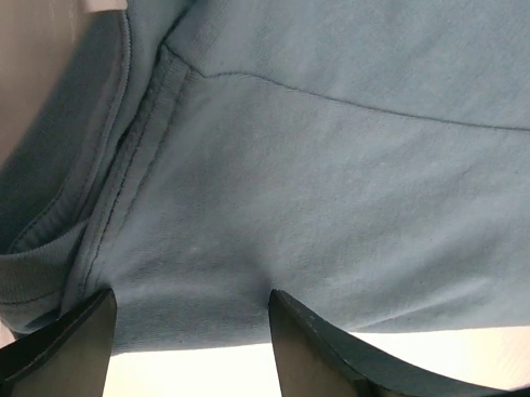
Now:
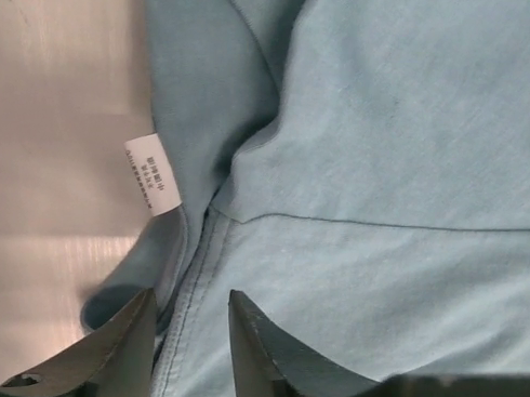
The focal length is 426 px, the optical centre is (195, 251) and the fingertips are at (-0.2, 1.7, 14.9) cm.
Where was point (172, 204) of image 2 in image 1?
[116, 4]
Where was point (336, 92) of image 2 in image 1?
out of view
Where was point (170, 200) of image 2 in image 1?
out of view
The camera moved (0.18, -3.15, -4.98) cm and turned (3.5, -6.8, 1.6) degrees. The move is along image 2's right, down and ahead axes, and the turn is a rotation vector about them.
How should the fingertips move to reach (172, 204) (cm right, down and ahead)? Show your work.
Same point in image 1: (116, 4)
Lens distortion: small
With the camera's turn undone = (116, 4) rotated by (-3.5, 6.8, -1.6) degrees = (163, 43)
Shift in y = 43 - 204 = -161 px
Pixels from centre = 43 - 251 = -208 px
Depth = (focal length * move down - pixels from centre * move ahead) / shift = (426 * (-3.15) - (-208) * (-4.98)) / (-161) = (-1341.9 - 1035.84) / (-161) = -2377.74 / (-161) = 14.8 cm
Right of the camera = (x - centre x) * depth / focal length = (172 - 195) * 14.8 / 426 = -0.8 cm
Down from the camera = (y - centre y) * depth / focal length = (204 - 251) * 14.8 / 426 = -1.6 cm
Offset = (right, down, depth) - fingertips = (-0.8, -1.6, 14.8) - (-0.2, 1.7, 14.9) = (-0.6, -3.3, -0.1) cm
Would the fingertips close on that exact spot? no
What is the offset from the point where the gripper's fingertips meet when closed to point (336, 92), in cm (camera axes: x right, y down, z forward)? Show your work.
Same point in image 1: out of view, so can't triangulate
Depth: about 13.8 cm
Right of the camera = (x - centre x) * depth / focal length = (336 - 195) * 13.8 / 426 = 4.6 cm
Down from the camera = (y - centre y) * depth / focal length = (92 - 251) * 13.8 / 426 = -5.2 cm
Offset = (right, down, depth) - fingertips = (4.6, -5.2, 13.8) - (-0.2, 1.7, 14.9) = (4.8, -6.9, -1.1) cm
Would the fingertips close on that exact spot? no
